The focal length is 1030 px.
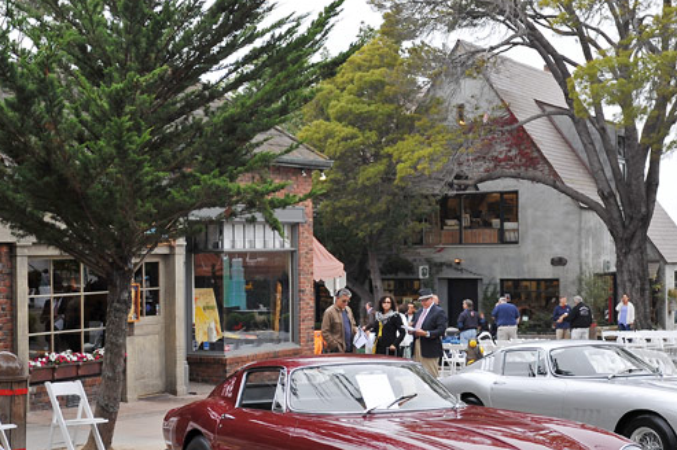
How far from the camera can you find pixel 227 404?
7879 millimetres

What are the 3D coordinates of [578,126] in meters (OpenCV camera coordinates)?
(6.98, -2.84, 30.56)

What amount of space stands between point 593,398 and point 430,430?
12.7 ft

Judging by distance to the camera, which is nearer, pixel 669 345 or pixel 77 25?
pixel 77 25

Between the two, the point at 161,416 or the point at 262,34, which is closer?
the point at 262,34

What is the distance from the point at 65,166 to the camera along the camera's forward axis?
9820 mm

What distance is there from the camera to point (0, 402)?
10.2 m

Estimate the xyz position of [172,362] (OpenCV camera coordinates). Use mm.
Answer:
(-2764, 2294, 16943)

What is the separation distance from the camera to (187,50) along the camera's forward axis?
10.8 m

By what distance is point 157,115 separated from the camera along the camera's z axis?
10703mm

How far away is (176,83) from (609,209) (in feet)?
68.9

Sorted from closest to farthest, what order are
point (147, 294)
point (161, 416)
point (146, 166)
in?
point (146, 166) → point (161, 416) → point (147, 294)

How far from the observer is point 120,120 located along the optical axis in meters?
9.20

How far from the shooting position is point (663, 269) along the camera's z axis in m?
42.3

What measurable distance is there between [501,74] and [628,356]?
29408mm

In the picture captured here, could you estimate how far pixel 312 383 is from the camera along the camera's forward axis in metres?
7.36

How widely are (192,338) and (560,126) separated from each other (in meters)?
27.0

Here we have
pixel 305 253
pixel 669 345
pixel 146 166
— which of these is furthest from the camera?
pixel 669 345

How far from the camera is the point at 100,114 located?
9.66m

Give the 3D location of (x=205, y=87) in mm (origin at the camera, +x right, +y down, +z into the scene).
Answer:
(-1444, -1488, 11162)

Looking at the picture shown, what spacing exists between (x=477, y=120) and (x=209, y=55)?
64.9 feet

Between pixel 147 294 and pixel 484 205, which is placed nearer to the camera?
pixel 147 294

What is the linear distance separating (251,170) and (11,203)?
100 inches
